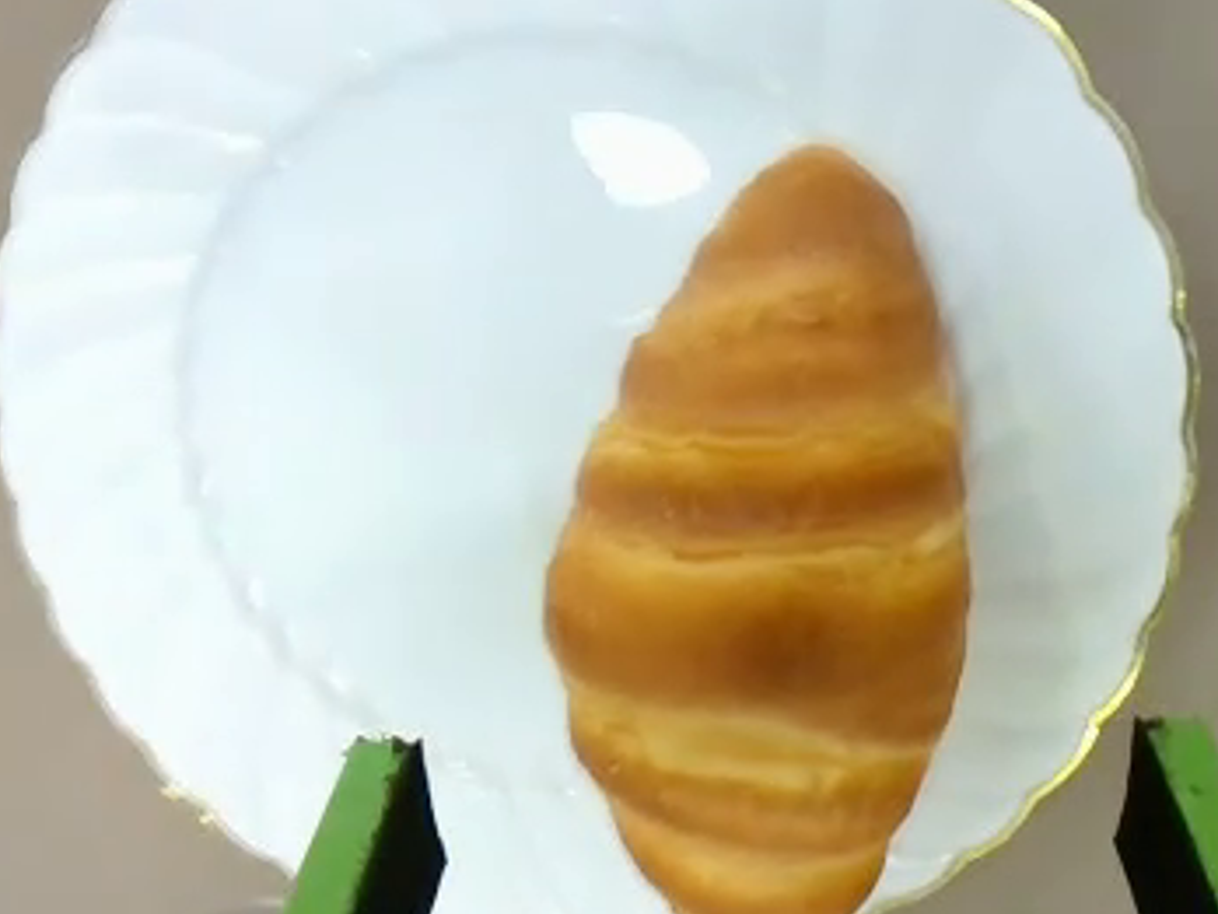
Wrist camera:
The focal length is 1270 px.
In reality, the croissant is 6.3 centimetres wide.
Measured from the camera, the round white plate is 20.3 centimetres away.
